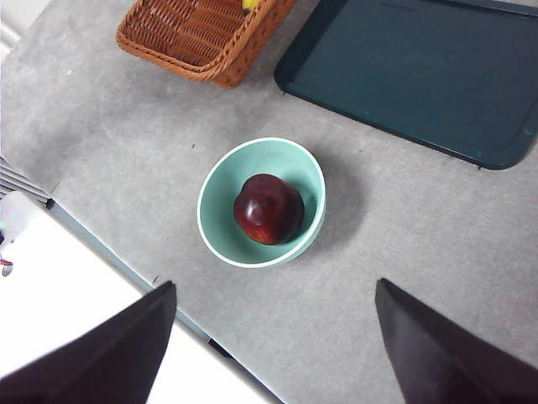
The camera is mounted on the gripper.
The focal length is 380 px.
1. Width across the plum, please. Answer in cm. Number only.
6.3
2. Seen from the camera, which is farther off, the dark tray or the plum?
dark tray
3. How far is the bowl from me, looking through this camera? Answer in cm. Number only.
37.4
